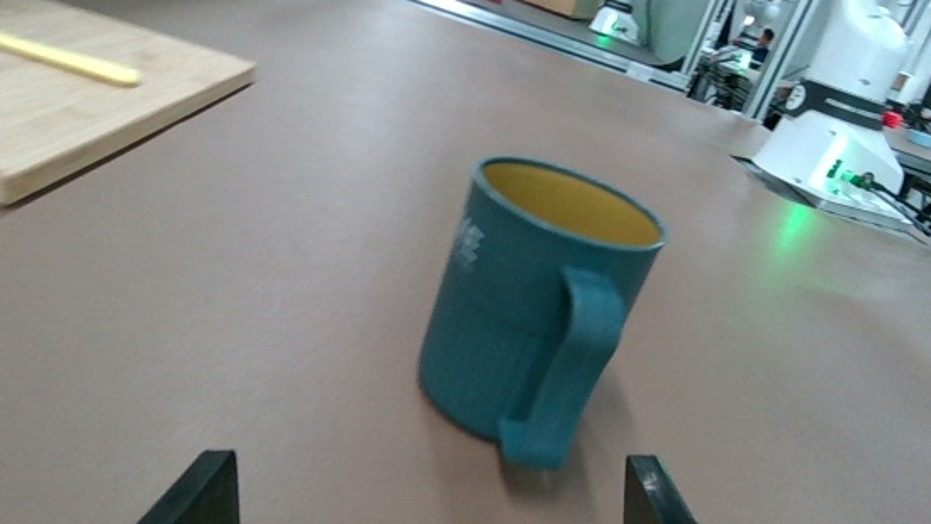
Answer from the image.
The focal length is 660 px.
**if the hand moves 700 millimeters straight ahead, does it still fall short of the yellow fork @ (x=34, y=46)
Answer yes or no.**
No.

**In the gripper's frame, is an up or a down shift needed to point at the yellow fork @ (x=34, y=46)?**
Up.

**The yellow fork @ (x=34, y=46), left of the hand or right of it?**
left

